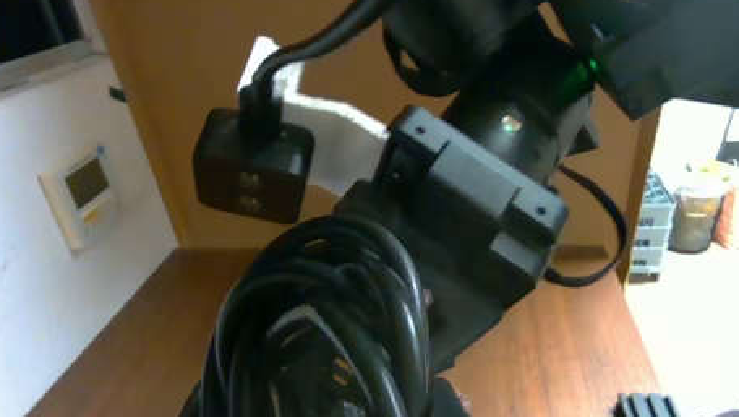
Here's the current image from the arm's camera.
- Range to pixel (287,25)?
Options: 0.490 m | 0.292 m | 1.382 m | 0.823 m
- 0.823 m
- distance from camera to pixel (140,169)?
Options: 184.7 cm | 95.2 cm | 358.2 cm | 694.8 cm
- 95.2 cm
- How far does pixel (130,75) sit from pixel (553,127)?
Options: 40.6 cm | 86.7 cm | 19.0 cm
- 86.7 cm
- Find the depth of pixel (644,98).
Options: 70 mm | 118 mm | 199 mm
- 199 mm
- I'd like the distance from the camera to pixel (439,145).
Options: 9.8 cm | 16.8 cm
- 16.8 cm
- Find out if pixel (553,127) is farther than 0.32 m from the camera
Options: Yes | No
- No
